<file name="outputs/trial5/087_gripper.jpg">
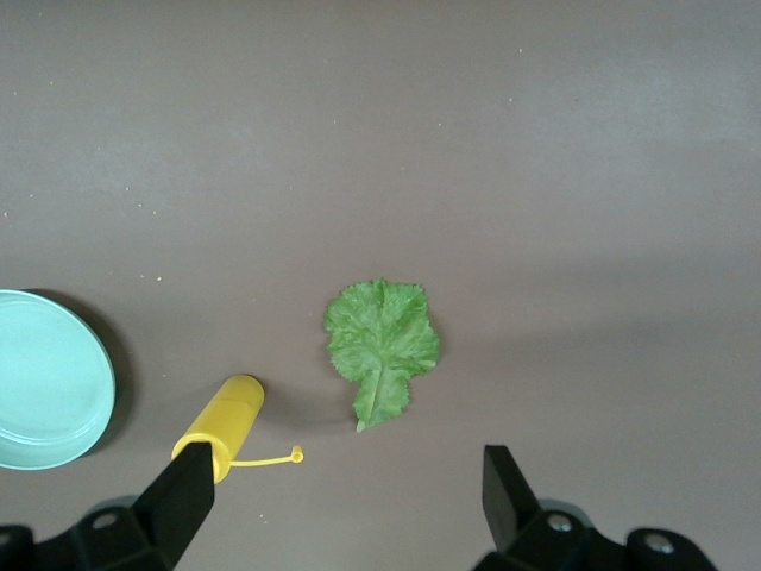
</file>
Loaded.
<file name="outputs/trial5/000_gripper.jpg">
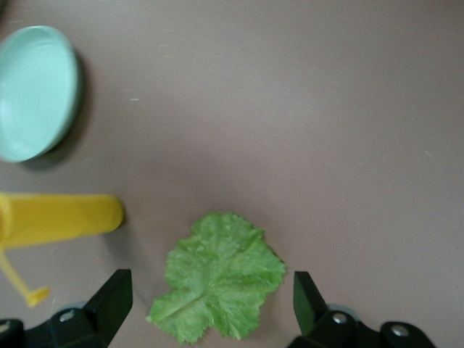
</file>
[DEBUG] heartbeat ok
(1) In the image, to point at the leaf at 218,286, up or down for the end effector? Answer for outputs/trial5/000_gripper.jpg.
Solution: Down, as the camera sees it.
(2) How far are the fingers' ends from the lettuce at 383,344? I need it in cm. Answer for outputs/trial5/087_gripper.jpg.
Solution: roughly 32.5 cm
